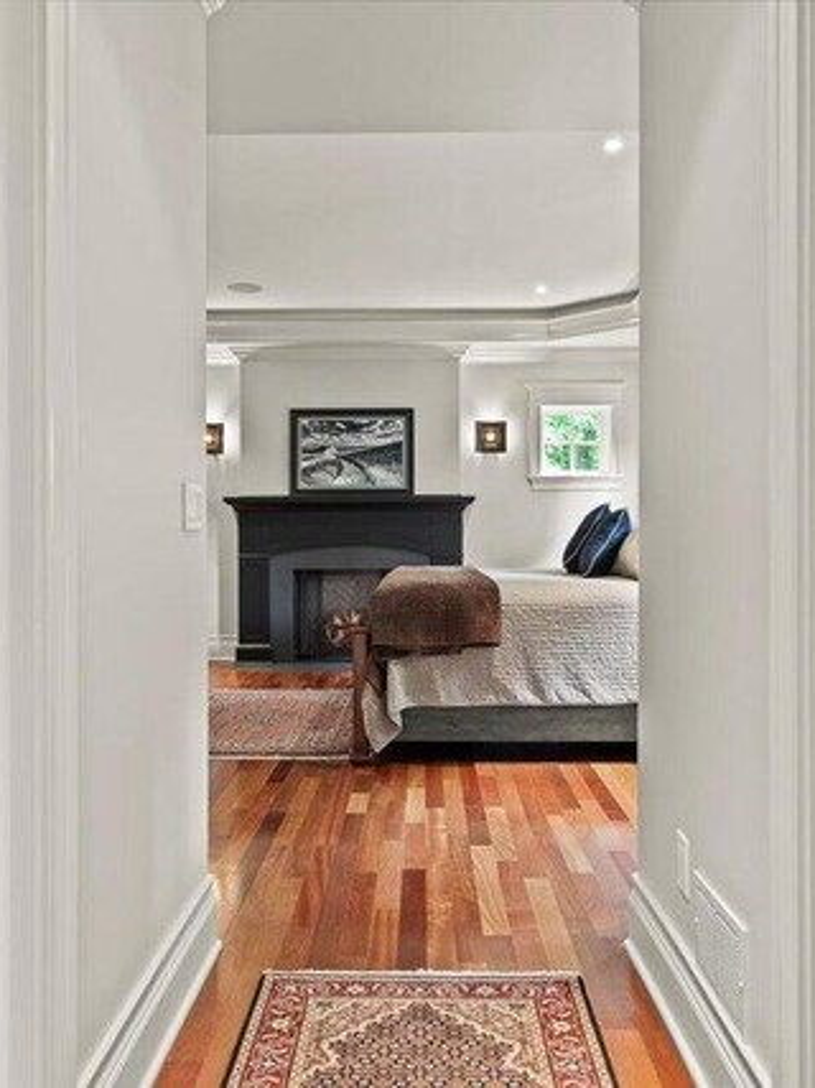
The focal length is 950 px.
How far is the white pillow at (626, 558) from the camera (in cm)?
526.6
